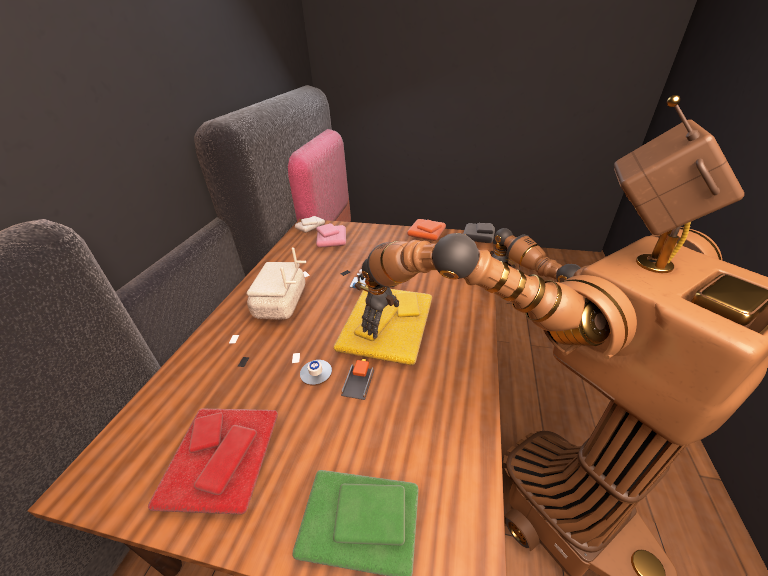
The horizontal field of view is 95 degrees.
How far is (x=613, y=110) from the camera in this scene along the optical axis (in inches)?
106.78

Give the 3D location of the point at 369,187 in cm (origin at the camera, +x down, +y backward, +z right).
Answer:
(-99.3, -351.5, -14.3)

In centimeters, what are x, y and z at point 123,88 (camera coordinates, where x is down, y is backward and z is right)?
(-80.2, -143.0, -104.7)

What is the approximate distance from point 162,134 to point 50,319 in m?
0.962

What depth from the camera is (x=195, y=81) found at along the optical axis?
1.791m

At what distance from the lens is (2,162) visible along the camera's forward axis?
3.554 feet

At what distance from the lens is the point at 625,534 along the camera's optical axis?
4.355ft

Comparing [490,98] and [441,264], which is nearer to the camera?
[441,264]

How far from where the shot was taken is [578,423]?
6.444 feet

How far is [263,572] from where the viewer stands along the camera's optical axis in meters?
0.868

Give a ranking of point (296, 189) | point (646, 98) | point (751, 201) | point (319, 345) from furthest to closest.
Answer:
1. point (646, 98)
2. point (296, 189)
3. point (751, 201)
4. point (319, 345)

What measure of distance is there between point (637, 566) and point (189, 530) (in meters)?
1.464

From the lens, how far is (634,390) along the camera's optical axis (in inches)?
34.29

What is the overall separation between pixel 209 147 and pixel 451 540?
191.3 centimetres

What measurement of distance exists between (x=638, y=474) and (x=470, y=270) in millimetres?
818

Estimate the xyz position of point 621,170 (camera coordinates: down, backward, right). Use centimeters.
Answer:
(-26.3, -79.6, 53.2)

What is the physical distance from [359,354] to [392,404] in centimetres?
25.4

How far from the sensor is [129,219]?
4.973ft

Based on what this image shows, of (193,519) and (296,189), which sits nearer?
(193,519)

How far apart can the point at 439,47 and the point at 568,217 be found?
182.2cm

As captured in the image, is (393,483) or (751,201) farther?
(751,201)

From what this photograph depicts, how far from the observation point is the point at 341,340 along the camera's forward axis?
57.12 inches

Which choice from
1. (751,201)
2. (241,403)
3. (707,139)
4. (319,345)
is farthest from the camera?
(751,201)
